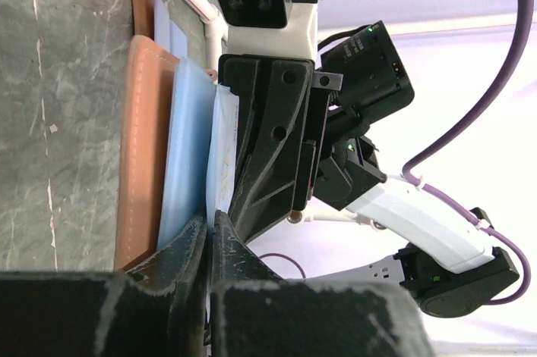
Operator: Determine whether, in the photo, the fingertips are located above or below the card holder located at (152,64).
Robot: below
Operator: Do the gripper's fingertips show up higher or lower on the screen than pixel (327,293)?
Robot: higher
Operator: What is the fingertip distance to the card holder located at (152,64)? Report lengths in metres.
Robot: 0.069
